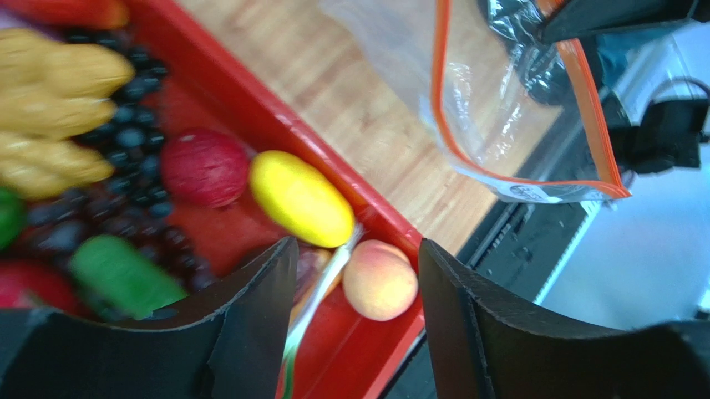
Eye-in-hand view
The camera is separated from the yellow lemon at (x=300, y=198) by 30.5 cm.
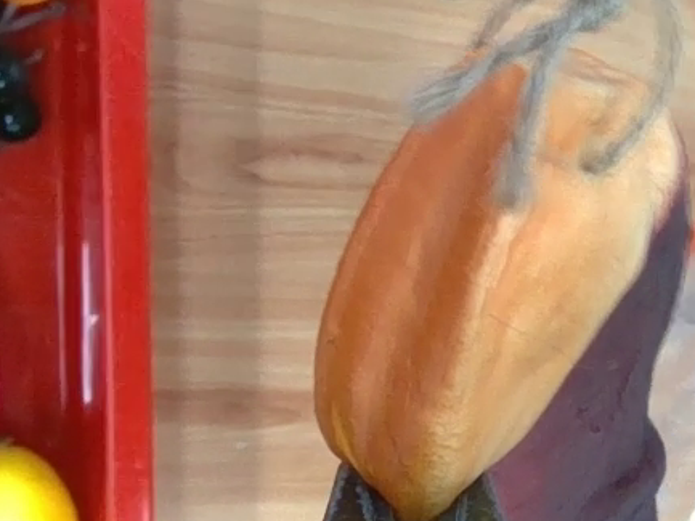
The camera is separated from the orange toy vegetable at (x=485, y=287) by 11.1 cm.
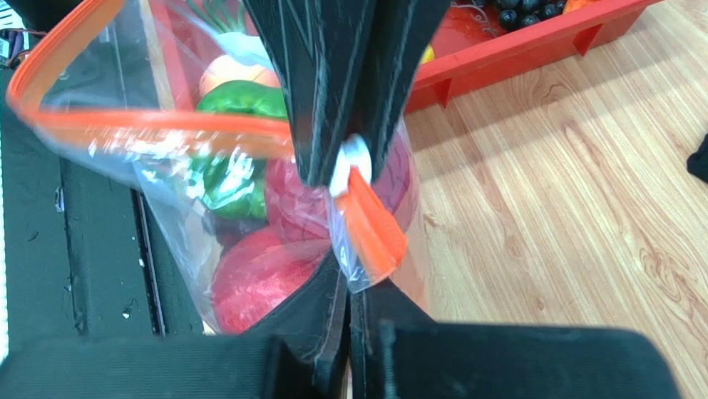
The camera is separated from point (x=505, y=174) by 40.7 cm.
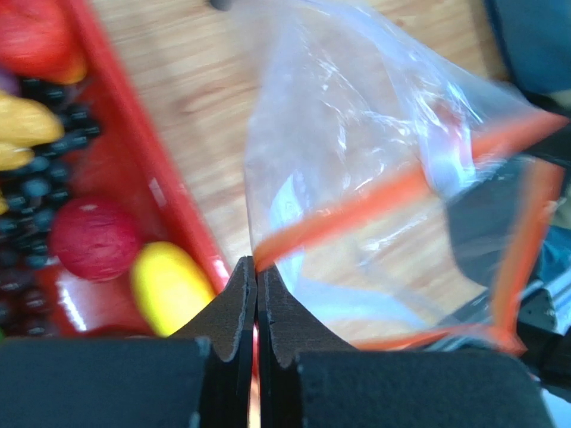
The camera is separated from point (x=72, y=205) by 27.7 cm.
